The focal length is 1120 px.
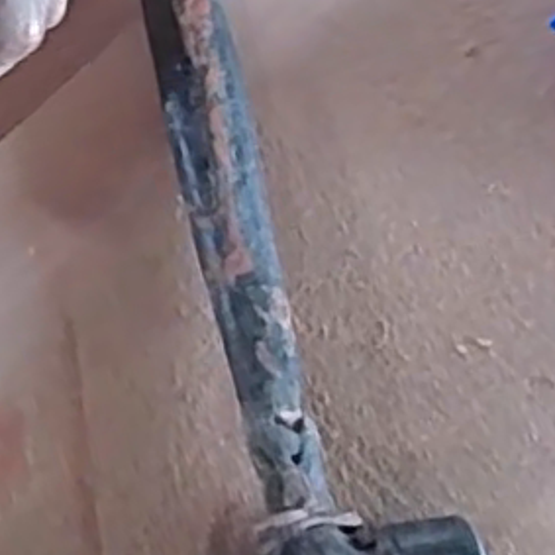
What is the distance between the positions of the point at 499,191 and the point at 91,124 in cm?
13.1

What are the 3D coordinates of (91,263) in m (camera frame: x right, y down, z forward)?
(-0.057, -0.004, 0.341)

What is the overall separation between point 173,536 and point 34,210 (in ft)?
0.343

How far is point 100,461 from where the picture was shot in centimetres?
32.9

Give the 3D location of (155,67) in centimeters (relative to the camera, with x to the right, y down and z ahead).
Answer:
(-3.8, -6.6, 34.8)

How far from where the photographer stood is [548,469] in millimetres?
338

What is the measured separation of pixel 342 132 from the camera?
0.360 meters

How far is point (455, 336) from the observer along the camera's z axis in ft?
1.136

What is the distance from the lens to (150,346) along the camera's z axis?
33.8cm

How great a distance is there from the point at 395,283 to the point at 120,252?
8.5 centimetres

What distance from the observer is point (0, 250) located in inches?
13.27

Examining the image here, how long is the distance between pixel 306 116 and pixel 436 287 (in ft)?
0.224

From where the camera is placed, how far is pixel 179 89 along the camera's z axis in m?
0.340

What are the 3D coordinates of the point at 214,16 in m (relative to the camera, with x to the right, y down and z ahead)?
(-0.019, -0.081, 0.343)

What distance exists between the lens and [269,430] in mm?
315

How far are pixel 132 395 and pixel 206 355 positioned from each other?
25 mm

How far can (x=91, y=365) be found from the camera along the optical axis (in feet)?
1.100

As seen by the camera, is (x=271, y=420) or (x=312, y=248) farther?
(x=312, y=248)

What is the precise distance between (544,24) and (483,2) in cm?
2.1

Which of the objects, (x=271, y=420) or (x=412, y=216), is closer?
(x=271, y=420)
